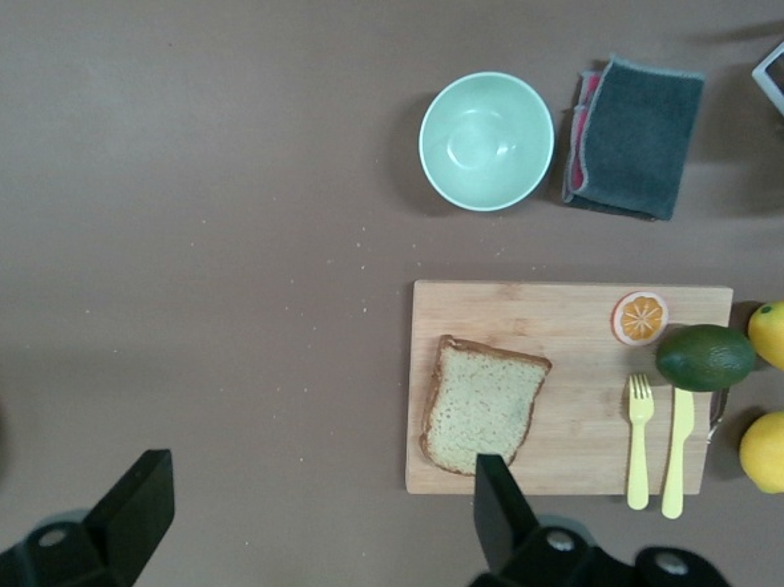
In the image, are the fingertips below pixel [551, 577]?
No.
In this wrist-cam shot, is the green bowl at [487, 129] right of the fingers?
yes
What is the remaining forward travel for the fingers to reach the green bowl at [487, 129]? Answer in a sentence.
The remaining forward travel before the fingers are even with the green bowl at [487, 129] is 344 millimetres.
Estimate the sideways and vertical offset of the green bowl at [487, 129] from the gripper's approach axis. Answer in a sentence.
The in-plane displacement from the gripper axis to the green bowl at [487, 129] amounts to 133 millimetres right and 163 millimetres up.
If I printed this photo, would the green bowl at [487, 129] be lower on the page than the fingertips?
No.
